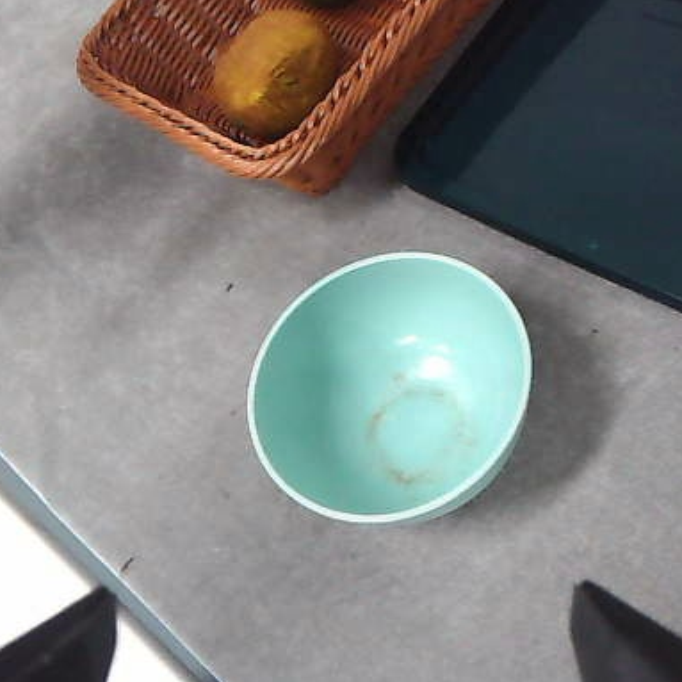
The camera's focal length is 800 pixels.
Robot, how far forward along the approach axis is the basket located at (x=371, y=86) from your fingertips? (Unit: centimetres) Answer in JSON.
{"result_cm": 31.1}
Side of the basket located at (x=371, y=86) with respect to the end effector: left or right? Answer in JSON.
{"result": "right"}
